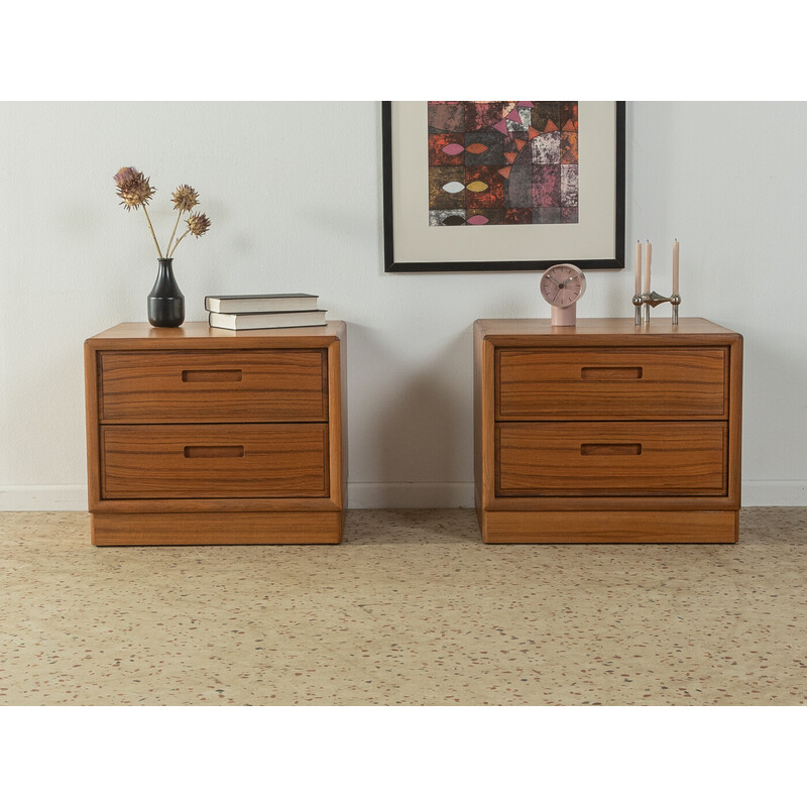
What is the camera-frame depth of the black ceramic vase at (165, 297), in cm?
302.5
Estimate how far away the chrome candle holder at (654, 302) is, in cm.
303.7
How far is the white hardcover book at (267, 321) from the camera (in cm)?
290.4
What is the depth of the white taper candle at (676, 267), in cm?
297.7
